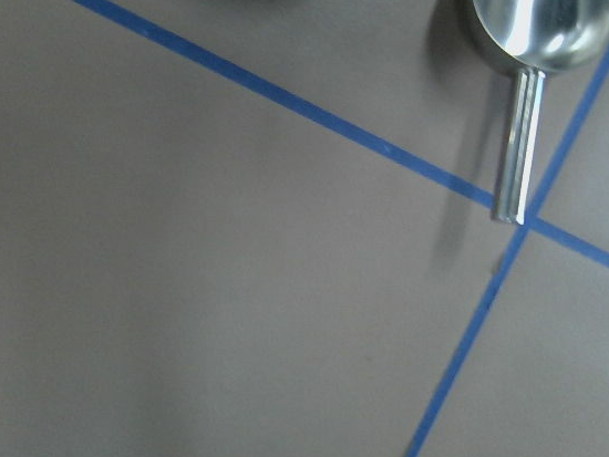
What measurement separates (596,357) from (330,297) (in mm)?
215

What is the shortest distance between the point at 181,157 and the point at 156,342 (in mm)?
121

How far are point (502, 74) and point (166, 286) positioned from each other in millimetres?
269

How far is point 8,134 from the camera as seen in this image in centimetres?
31.1

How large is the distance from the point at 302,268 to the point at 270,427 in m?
0.113

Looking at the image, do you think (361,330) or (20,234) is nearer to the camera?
(20,234)

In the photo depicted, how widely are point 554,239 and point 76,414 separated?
0.349 m

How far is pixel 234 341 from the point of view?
345 millimetres

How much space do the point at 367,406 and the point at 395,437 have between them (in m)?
0.033

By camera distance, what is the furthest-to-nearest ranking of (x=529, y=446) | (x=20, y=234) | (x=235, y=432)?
(x=529, y=446), (x=235, y=432), (x=20, y=234)

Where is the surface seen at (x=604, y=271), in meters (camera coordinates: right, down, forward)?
(0.226, 0.033, 0.378)

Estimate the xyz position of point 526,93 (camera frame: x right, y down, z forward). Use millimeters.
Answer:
(134, -82, 304)

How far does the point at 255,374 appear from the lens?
1.147ft

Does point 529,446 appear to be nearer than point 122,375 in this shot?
No

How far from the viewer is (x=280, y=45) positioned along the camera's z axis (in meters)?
0.327

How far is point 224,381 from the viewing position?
347 millimetres

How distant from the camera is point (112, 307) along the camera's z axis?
33.1 centimetres

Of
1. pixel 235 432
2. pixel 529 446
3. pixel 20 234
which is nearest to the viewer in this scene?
pixel 20 234

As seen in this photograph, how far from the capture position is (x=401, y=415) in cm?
36.8

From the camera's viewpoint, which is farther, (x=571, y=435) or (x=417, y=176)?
(x=571, y=435)

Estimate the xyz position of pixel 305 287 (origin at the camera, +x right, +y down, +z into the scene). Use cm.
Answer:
(0.0, 4.0, 34.7)

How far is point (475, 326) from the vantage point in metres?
0.368

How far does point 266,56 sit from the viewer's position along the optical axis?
326 millimetres
